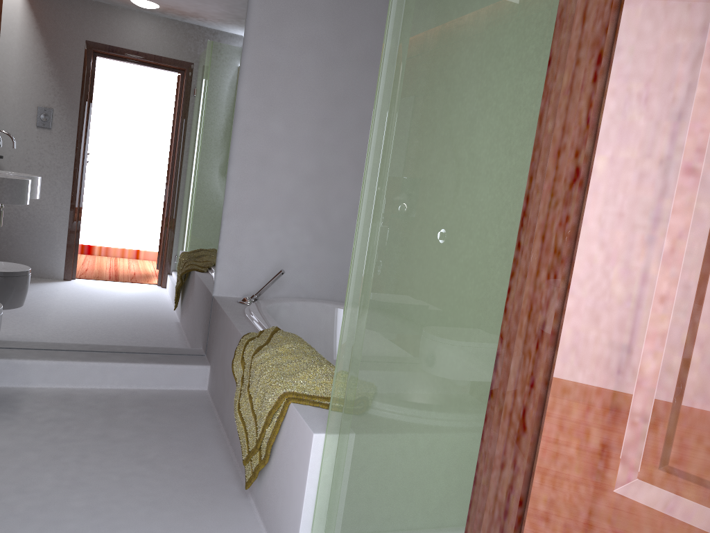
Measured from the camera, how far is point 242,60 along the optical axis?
10.2 feet

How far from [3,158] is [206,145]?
0.90 meters

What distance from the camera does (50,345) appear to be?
2970 mm

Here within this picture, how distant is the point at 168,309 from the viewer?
3146 millimetres

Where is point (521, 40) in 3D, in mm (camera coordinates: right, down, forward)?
(278, -378, 1031)

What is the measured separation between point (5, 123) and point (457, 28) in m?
2.34

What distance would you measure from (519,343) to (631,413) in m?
0.17

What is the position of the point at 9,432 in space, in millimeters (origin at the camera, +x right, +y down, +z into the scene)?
(-1321, 632, 2349)

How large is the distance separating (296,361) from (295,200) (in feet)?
4.70

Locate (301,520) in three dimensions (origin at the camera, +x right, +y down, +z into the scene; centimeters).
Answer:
(-14, 68, 164)

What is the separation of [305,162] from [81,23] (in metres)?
1.23

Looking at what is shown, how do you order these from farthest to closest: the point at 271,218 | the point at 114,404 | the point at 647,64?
the point at 271,218 → the point at 114,404 → the point at 647,64

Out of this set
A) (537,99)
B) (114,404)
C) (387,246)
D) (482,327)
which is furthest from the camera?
(114,404)

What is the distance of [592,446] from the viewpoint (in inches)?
25.1

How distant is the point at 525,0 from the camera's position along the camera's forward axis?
1.03 m

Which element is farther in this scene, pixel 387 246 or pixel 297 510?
pixel 297 510

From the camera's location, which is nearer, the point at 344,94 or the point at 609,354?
the point at 609,354

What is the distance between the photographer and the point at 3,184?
9.15 feet

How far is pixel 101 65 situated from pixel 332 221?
1371mm

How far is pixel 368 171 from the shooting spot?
5.01 feet

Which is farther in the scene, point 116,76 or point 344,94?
point 344,94

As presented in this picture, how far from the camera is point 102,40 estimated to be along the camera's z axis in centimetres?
284

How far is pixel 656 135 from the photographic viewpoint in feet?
1.97
